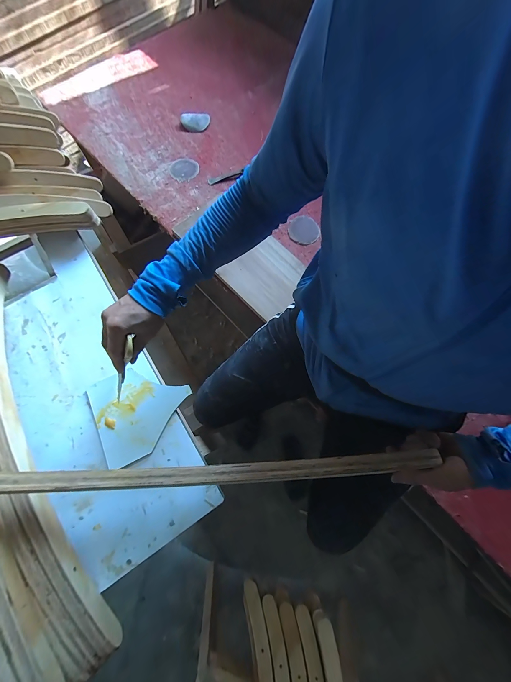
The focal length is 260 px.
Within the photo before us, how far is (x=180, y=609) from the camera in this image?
1148 mm

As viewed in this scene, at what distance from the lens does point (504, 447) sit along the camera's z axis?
35.6cm

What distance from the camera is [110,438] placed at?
52.6 centimetres

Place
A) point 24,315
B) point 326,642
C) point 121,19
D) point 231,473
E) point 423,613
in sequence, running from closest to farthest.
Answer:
point 231,473 → point 24,315 → point 326,642 → point 423,613 → point 121,19

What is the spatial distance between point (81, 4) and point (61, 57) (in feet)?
0.89

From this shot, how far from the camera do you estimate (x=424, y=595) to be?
38.81 inches

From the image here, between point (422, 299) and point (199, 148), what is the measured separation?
98.2cm

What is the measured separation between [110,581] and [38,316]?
1.867 ft

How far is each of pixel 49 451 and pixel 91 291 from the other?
1.179ft

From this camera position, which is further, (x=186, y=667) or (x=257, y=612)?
(x=186, y=667)

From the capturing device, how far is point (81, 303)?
626 mm

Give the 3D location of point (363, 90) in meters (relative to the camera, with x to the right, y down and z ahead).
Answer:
(0.070, -0.162, 0.169)

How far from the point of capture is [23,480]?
37.8 centimetres

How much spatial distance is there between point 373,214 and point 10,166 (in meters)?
0.90

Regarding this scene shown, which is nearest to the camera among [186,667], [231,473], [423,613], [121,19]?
[231,473]

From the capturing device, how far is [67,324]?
24.15 inches

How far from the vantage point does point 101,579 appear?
0.47 metres

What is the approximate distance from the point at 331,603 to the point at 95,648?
93.2cm

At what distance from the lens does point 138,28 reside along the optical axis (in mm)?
1584

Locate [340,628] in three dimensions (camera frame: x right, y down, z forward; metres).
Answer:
(0.301, 1.021, 0.932)

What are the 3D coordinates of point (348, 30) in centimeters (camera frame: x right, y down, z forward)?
(5.6, -18.8, 15.9)

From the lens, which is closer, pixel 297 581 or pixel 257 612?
pixel 257 612
